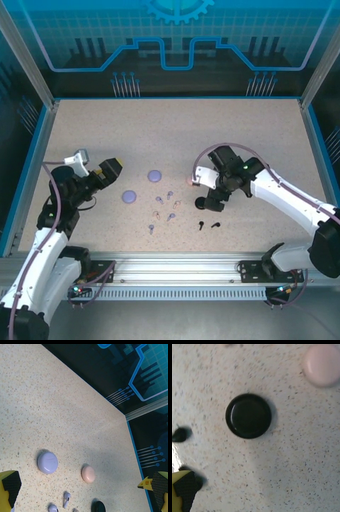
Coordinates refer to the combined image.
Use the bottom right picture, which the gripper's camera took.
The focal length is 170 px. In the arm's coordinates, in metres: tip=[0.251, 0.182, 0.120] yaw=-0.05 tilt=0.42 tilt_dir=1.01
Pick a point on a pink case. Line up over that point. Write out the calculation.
Pink case: at (324, 364)
Going straight down, the gripper lands at: (259, 438)
Offset right in the image ≈ 0.072 m
Offset up in the image ≈ 0.079 m
Image right, in the arm's axes = (cos(yaw), sin(yaw)) = (cos(-0.05), sin(-0.05)) = (0.999, -0.050)
Image up, in the arm's axes = (-sin(yaw), cos(yaw)) = (0.050, 0.999)
Move = offset right × image right + offset up × image up = 0.072 × (0.999, -0.050) + 0.079 × (0.050, 0.999) = (0.076, 0.075) m
New position = tip + move = (0.251, 0.182) + (0.076, 0.075) = (0.327, 0.257) m
Distance to move = √(0.076² + 0.075²) = 0.107 m
Lined up already (within 0.02 m)? 0.107 ≥ 0.02, so no
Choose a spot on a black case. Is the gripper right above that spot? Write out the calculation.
Black case: at (249, 415)
Going straight down, the gripper lands at: (259, 438)
Offset right in the image ≈ -0.010 m
Offset up in the image ≈ 0.026 m
Image right, in the arm's axes = (cos(yaw), sin(yaw)) = (cos(-0.05), sin(-0.05)) = (0.999, -0.050)
Image up, in the arm's axes = (-sin(yaw), cos(yaw)) = (0.050, 0.999)
Move = offset right × image right + offset up × image up = -0.010 × (0.999, -0.050) + 0.026 × (0.050, 0.999) = (-0.009, 0.026) m
New position = tip + move = (0.251, 0.182) + (-0.009, 0.026) = (0.242, 0.208) m
Distance to move = √((-0.009)² + 0.026²) = 0.028 m
Lined up (within 0.02 m)? 0.028 ≥ 0.02, so no
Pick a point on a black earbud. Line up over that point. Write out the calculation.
Black earbud: at (172, 435)
Going straight down, the gripper lands at: (259, 438)
Offset right in the image ≈ -0.089 m
Offset up in the image ≈ 0.007 m
Image right, in the arm's axes = (cos(yaw), sin(yaw)) = (cos(-0.05), sin(-0.05)) = (0.999, -0.050)
Image up, in the arm's axes = (-sin(yaw), cos(yaw)) = (0.050, 0.999)
Move = offset right × image right + offset up × image up = -0.089 × (0.999, -0.050) + 0.007 × (0.050, 0.999) = (-0.089, 0.011) m
New position = tip + move = (0.251, 0.182) + (-0.089, 0.011) = (0.162, 0.193) m
Distance to move = √((-0.089)² + 0.011²) = 0.090 m
Lined up already (within 0.02 m)? 0.090 ≥ 0.02, so no
